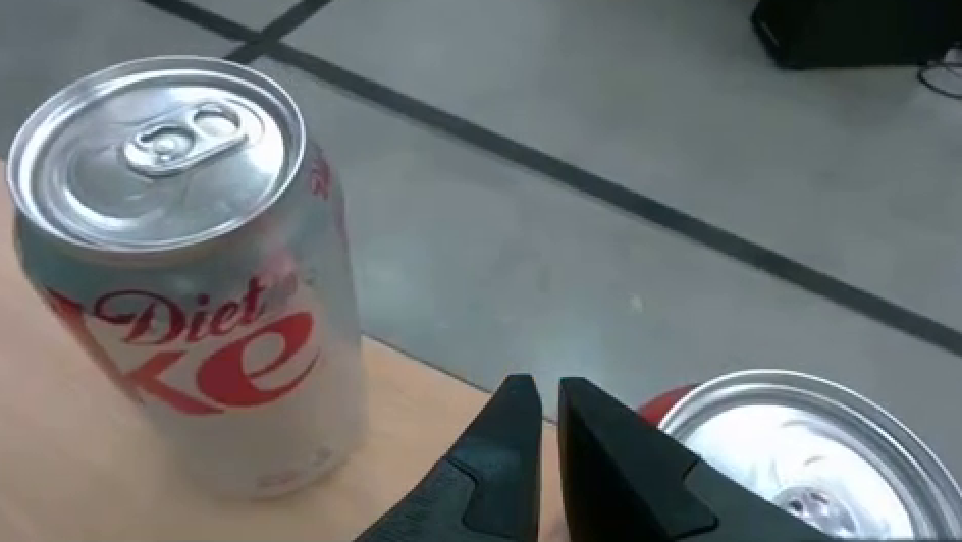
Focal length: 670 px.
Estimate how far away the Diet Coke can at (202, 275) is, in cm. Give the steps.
Real size ~ 5.9 cm
Opposite edges: (80, 343), (341, 199)
Apparent size = sqrt((341 - 80)**2 + (343 - 199)**2) = 298 px
Distance from the camera = focal length * real size / apparent size = 670 * 5.9 / 298 = 13.3 cm
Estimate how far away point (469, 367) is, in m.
1.364
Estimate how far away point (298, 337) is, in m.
0.148
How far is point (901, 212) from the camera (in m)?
1.741
